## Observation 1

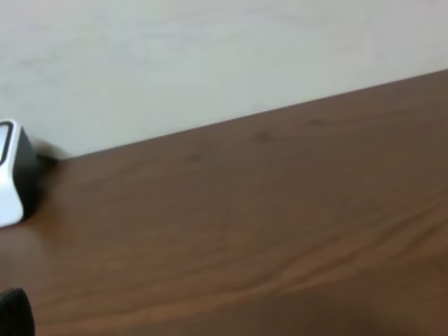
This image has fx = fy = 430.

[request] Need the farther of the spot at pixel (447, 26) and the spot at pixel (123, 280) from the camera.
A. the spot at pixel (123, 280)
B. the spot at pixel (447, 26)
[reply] B.
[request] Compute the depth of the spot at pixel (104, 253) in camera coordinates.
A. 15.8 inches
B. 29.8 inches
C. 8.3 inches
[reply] A.
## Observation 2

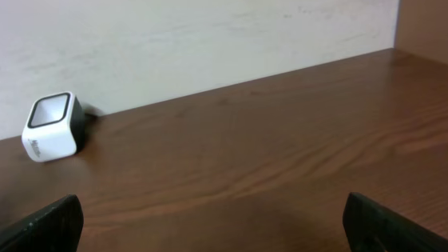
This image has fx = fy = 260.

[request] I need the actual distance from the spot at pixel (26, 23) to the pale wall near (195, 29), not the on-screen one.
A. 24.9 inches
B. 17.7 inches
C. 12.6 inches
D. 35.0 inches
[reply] C.
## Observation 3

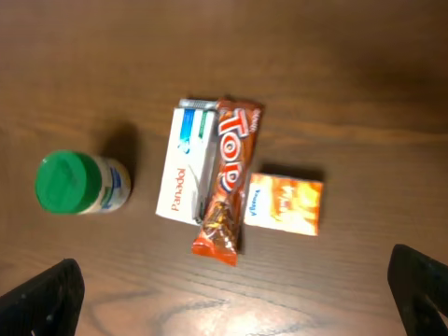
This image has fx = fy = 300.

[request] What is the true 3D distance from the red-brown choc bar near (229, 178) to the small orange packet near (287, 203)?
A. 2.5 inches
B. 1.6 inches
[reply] A.
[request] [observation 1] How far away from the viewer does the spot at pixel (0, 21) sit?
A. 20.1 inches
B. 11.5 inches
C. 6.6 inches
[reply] A.
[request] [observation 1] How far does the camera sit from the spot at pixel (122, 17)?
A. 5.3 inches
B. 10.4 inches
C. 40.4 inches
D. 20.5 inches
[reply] D.
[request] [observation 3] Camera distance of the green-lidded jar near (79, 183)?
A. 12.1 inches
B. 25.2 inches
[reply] A.
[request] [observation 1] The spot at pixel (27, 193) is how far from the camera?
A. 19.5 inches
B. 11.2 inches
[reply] A.
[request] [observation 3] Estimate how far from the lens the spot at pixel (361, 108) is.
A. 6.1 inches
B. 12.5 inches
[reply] B.
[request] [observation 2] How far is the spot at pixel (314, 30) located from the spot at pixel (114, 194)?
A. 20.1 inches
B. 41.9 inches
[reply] A.
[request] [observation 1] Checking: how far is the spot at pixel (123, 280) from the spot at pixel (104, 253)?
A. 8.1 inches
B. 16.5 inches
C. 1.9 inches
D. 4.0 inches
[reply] C.
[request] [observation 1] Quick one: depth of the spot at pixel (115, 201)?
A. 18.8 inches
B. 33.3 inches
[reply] A.
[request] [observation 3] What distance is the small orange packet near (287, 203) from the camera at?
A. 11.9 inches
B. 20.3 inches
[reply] A.
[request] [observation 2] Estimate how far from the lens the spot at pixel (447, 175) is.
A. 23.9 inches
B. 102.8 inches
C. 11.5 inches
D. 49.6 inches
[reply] C.
